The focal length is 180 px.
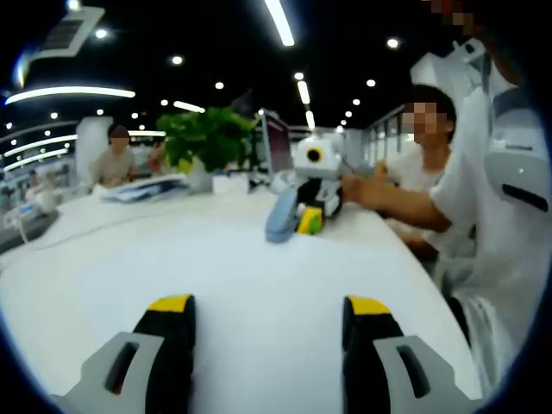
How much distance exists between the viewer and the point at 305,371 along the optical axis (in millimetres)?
69

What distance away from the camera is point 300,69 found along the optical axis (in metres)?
2.88

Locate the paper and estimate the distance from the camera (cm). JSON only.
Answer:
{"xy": [259, 266], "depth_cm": 16.9}

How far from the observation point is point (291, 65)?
108.55 inches

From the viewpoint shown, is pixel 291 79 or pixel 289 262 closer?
pixel 289 262

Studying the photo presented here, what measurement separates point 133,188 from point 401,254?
686 millimetres

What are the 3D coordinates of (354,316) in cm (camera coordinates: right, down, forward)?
(4.2, 5.4, 8.0)

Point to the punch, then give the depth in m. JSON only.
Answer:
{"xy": [280, 215], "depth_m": 0.205}

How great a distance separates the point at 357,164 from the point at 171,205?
6.12 m

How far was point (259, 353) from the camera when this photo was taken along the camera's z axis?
81mm

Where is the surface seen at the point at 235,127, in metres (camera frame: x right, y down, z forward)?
(-0.118, -0.260, 0.500)

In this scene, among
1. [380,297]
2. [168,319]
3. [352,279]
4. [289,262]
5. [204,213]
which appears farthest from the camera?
[204,213]

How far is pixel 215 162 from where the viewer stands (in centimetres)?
48.4

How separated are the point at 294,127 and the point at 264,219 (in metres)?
6.15

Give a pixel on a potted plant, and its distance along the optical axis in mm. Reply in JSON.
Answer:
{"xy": [207, 138], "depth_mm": 433}

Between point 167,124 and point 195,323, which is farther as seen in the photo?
point 167,124

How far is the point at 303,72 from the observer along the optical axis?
9.789ft

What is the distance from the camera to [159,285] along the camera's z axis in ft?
0.42

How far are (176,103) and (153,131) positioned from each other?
3.599 ft

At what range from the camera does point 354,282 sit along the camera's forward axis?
143 mm
